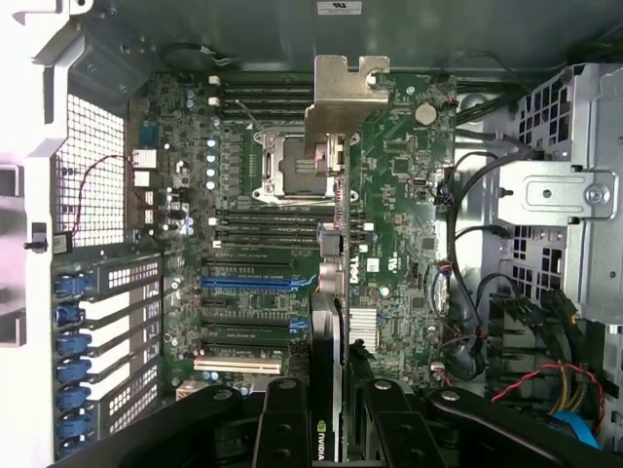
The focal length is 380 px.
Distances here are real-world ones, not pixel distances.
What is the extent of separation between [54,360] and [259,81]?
0.939ft

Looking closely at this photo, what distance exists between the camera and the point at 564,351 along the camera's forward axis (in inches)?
11.34

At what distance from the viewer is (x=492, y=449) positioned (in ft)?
0.295

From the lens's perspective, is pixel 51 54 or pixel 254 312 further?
pixel 254 312

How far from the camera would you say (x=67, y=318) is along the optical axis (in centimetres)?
26.8

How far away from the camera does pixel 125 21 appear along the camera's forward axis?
0.275 meters

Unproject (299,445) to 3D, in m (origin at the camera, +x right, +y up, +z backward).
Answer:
(-0.002, -0.042, -0.078)

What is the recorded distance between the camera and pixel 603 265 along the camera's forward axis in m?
0.282

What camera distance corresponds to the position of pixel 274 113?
37.1 centimetres

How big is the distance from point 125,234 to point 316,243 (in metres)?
0.178

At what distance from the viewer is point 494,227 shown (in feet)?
1.233

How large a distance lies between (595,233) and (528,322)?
0.083m

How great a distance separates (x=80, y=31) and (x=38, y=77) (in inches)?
1.61

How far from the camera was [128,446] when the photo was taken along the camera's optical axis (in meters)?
0.079

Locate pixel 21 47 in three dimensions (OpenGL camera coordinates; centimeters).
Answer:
(-17.9, 11.9, -23.6)

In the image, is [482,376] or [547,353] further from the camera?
[482,376]

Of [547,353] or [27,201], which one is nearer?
[27,201]
